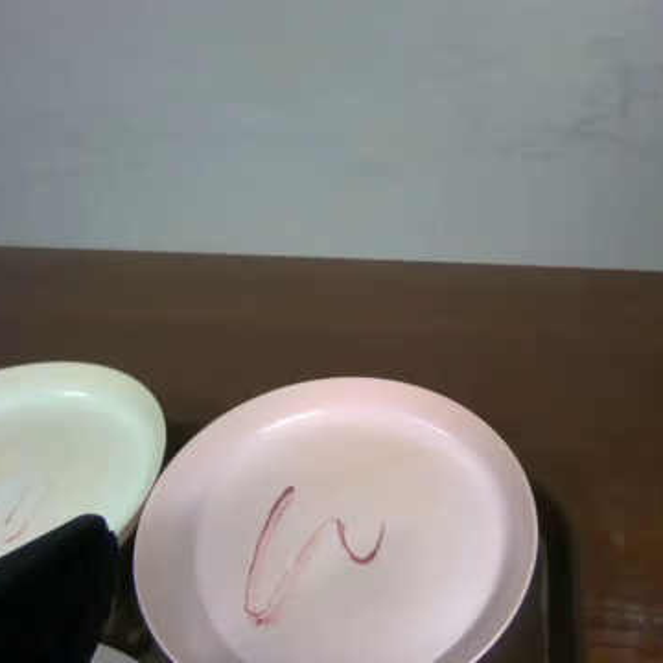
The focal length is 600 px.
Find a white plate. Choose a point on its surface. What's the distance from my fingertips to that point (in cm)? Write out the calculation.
Where the fingertips would meet: pixel (396, 548), depth: about 9.5 cm
White plate: pixel (339, 527), depth: about 29.2 cm
Ahead = object depth - fingertip depth = 29.2 - 9.5 = 19.7 cm
Right of the fingertips: about -2.8 cm
Down from the fingertips: about 6.2 cm
Straight-line distance = sqrt(ahead^2 + right^2 + down^2) = sqrt(19.7^2 + (-2.8)^2 + 6.2^2) = 20.8 cm
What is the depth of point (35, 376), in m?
0.374
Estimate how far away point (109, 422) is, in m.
0.360
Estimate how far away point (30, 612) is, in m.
0.074
